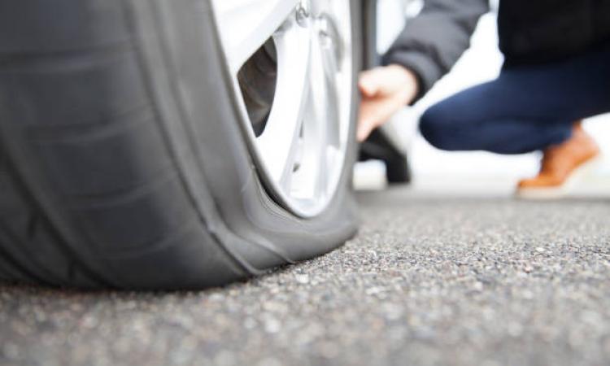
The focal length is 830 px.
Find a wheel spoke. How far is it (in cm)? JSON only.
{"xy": [287, 104], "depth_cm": 107.7}
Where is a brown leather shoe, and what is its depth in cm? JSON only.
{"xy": [561, 166], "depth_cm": 177.5}
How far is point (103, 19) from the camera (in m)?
0.837
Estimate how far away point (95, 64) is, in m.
0.841
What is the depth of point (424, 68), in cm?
136.4
